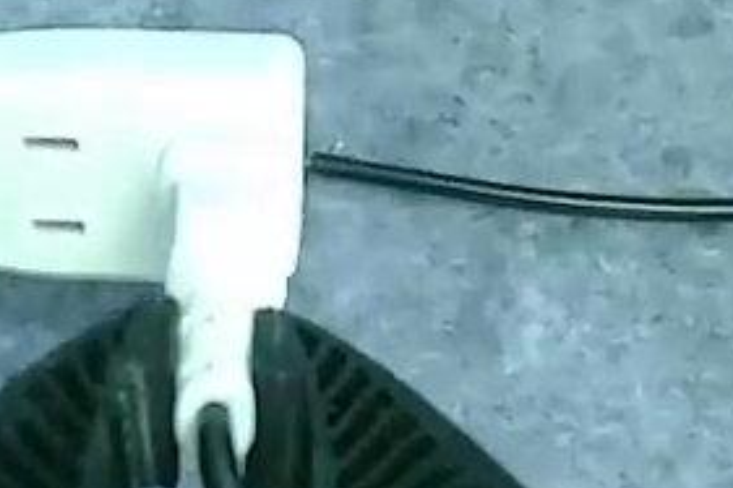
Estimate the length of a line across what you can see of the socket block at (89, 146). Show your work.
Physical size ≈ 3.2 cm
Edge pixels: (89, 30), (89, 277)
Size in pixels = 277 − 30 = 247 px
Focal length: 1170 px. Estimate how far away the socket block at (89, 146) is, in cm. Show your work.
Depth = focal length × physical size ÷ size in pixels = 1170 × 3.2 ÷ 247 = 15.2 cm
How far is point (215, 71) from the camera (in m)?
0.143
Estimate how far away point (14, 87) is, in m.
0.143
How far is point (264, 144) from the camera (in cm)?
14.1
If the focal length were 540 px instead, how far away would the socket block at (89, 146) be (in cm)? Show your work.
Depth = focal length × physical size ÷ size in pixels = 540 × 3.2 ÷ 247 = 7.0 cm
